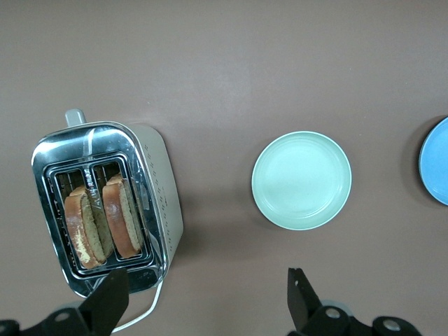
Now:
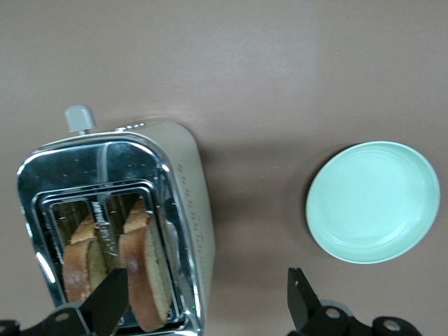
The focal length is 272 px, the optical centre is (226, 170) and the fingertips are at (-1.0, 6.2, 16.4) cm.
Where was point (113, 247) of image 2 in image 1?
[99, 202]
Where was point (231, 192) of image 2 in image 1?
[193, 179]
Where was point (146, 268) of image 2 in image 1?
[122, 209]
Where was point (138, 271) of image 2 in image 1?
[116, 210]
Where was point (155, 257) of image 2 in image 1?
[129, 207]
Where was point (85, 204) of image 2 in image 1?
[79, 171]
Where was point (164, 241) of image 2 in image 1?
[135, 196]
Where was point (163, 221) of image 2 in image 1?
[133, 181]
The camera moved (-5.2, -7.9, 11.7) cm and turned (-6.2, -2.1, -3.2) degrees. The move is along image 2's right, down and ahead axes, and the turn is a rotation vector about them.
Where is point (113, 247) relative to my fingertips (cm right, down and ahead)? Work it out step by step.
Same point in image 1: (99, 202)
Lens distortion: small
Corrected for the turn = (99, 202) rotated by (6.2, 2.1, 3.2) degrees = (111, 165)
Parallax in y = 165 − 247 = -82 px
Pixels from centre = 165 − 170 = -5 px
Depth = (focal length × move down − pixels from centre × move ahead) ÷ parallax = (272 × (-7.9) − (-5) × 11.7) ÷ (-82) = (-2148.8 − (-58.5)) ÷ (-82) = -2090.3 ÷ (-82) = 25.5 cm
Right of the camera = (x − centre x) × depth ÷ focal length = (113 − 226) × 25.5 ÷ 272 = -10.6 cm
Down from the camera = (y − centre y) × depth ÷ focal length = (247 − 170) × 25.5 ÷ 272 = 7.2 cm
From the fingertips = (right, down, depth) − fingertips = (-10.6, 7.2, 25.5) − (-1.0, 6.2, 16.4) = (-9.6, 1.0, 9.1) cm
Between the fingers? no
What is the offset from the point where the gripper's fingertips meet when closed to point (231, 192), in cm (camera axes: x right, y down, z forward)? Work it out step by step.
Same point in image 1: (193, 179)
Lens distortion: small
Corrected for the turn = (193, 179) rotated by (6.2, 2.1, 3.2) degrees = (203, 148)
Parallax in y = 148 − 192 = -44 px
Pixels from centre = 148 − 170 = -22 px
Depth = (focal length × move down − pixels from centre × move ahead) ÷ parallax = (272 × (-7.9) − (-22) × 11.7) ÷ (-44) = (-2148.8 − (-257.4)) ÷ (-44) = -1891.4 ÷ (-44) = 43.0 cm
Right of the camera ≈ 0.8 cm
Down from the camera ≈ 3.3 cm
From the fingertips = (right, down, depth) − fingertips = (0.8, 3.3, 43.0) − (-1.0, 6.2, 16.4) = (1.8, -2.9, 26.6) cm
Between the fingers? no
